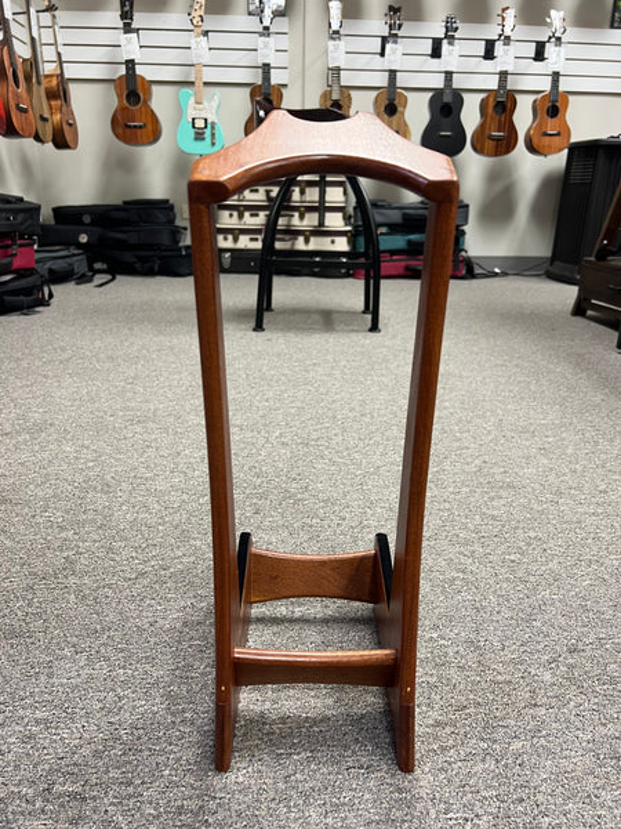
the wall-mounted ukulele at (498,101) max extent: 0.59 m
